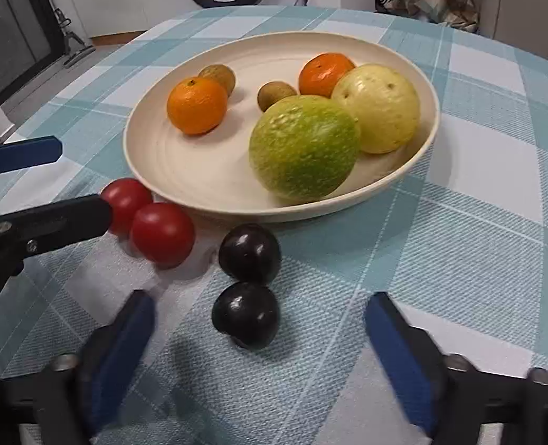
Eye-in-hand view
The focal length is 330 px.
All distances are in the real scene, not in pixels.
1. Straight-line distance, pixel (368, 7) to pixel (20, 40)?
217.5 cm.
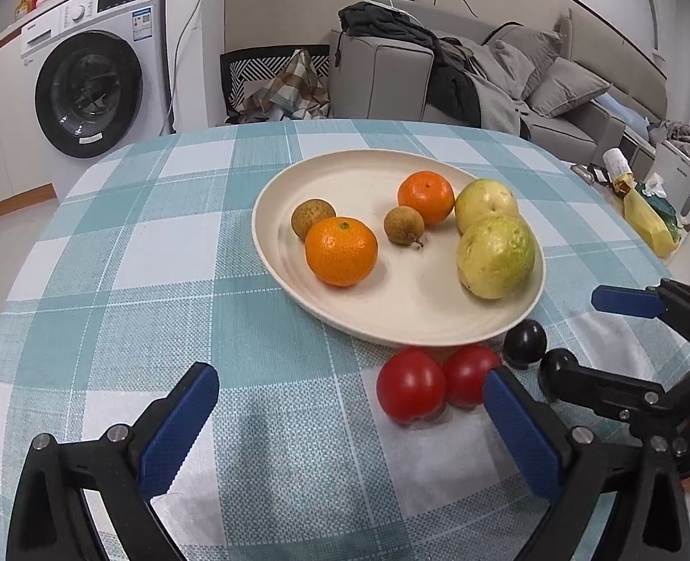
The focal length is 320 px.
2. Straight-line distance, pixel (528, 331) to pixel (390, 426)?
8.7 cm.
